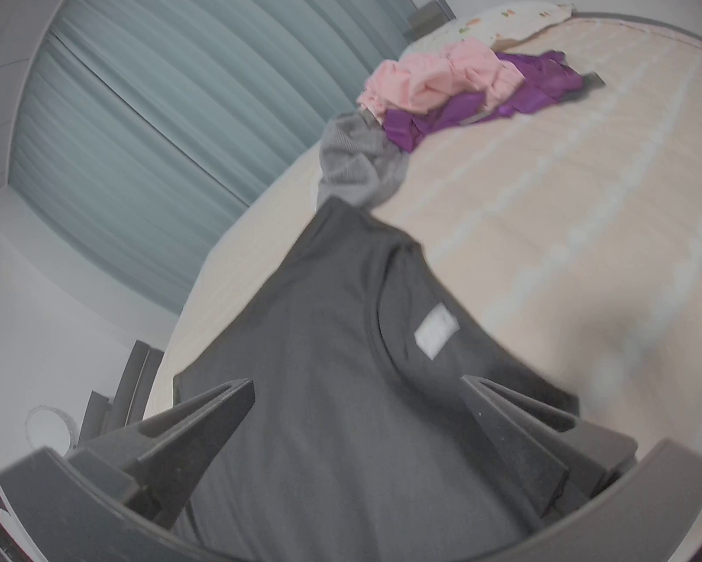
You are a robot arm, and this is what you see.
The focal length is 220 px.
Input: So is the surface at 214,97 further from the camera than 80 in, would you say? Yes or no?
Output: no
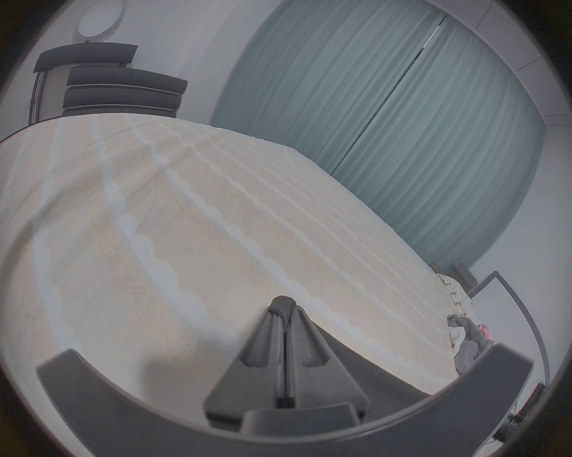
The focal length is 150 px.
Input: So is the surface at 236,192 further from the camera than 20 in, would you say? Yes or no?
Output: no
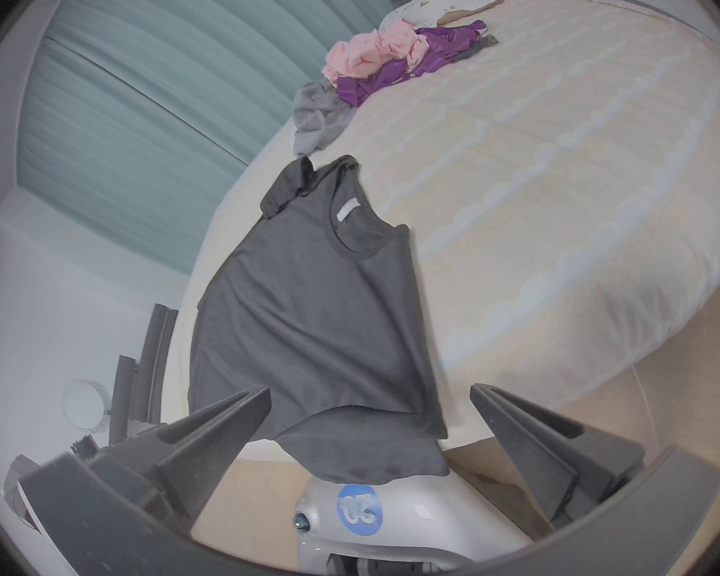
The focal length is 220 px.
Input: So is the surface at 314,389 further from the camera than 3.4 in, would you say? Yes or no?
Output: yes
